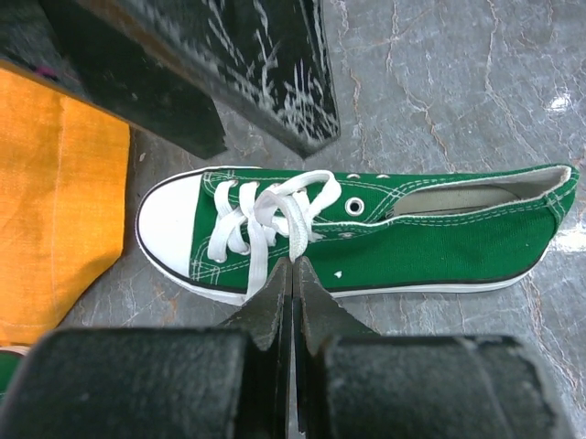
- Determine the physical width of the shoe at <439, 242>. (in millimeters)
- 69mm.
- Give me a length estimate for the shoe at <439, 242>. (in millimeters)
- 246mm.
